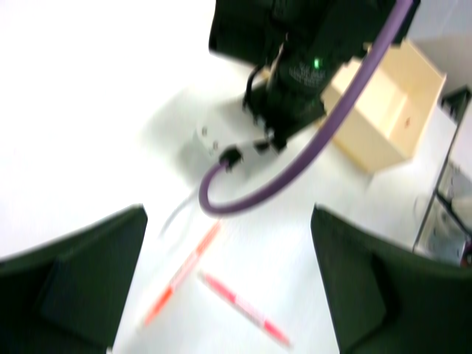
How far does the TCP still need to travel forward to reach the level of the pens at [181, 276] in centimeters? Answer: 4.6
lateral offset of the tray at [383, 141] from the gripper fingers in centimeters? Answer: 21.3 to the right
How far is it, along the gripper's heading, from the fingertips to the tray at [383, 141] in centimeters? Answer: 21.6
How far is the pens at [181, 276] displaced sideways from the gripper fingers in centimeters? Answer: 6.0 to the left
